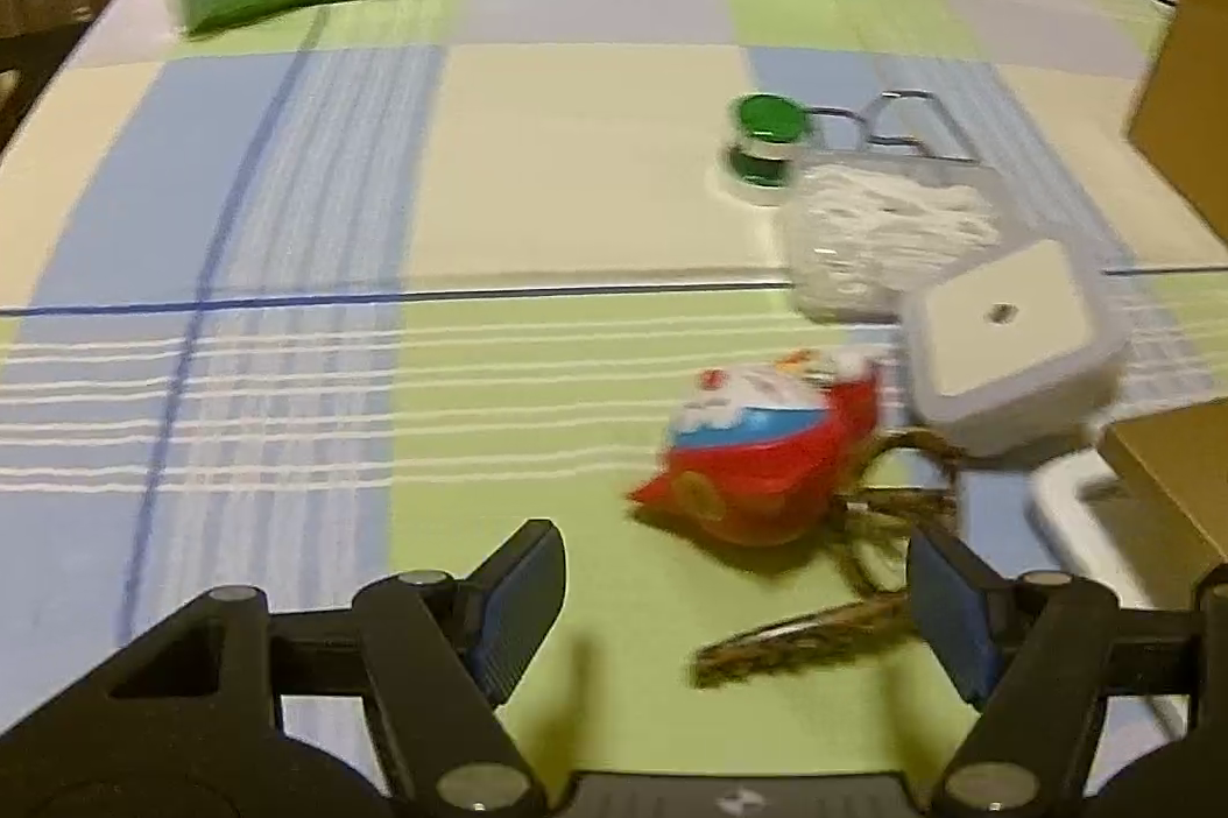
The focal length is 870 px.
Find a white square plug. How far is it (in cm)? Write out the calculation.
Position in the image: (1008, 332)
Edge pixels: (906, 391), (1122, 319)
Span in the image = √((1122 − 906)² + (391 − 319)²) = 228 px
True span ≈ 6.6 cm
Distance = focal length × true span ÷ span in the image = 870 × 6.6 ÷ 228 = 25.2 cm
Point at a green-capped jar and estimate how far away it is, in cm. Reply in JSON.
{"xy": [769, 140], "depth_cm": 31.0}
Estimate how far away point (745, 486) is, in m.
0.194
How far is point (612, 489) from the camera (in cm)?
22.9
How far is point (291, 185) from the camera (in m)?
0.295
